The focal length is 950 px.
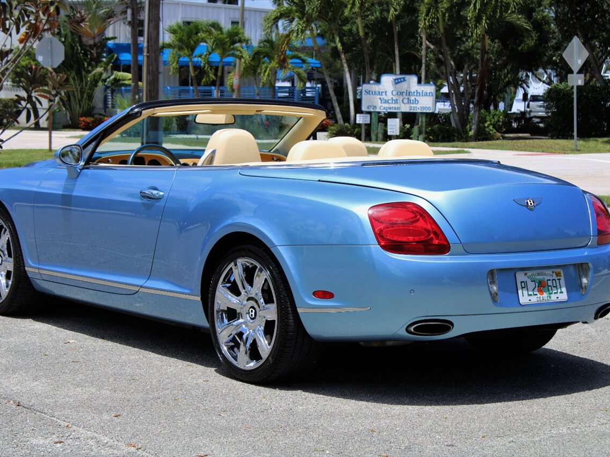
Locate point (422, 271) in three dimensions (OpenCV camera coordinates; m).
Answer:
(0.54, 0.19, 4.34)

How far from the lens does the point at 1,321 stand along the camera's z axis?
6496 mm

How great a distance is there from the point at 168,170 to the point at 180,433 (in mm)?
1896

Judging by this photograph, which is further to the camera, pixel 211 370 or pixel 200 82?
pixel 200 82

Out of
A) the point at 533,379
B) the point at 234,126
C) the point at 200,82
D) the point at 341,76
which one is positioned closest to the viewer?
the point at 533,379

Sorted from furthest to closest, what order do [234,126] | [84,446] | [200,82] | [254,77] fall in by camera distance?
[200,82]
[254,77]
[234,126]
[84,446]

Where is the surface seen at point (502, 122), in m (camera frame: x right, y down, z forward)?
(7.40, -3.97, 35.60)

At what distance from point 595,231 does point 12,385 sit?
3117 mm

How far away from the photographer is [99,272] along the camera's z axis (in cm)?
582

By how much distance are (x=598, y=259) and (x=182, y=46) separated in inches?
1538

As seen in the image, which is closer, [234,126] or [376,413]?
[376,413]

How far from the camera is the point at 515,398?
4.74 meters

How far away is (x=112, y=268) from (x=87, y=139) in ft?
3.11

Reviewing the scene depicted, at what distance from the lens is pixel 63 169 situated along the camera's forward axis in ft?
20.7

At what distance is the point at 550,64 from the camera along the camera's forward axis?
44.0 metres

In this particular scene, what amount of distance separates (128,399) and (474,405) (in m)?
1.69

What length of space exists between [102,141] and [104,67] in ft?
126

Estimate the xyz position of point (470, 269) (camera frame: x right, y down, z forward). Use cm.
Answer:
(77, 19, 439)

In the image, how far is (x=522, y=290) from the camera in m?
4.53

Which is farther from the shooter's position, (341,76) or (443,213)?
(341,76)

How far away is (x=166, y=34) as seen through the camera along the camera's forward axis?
168ft

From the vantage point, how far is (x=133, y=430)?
4.16 m

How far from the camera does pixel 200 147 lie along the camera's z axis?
6.47 m
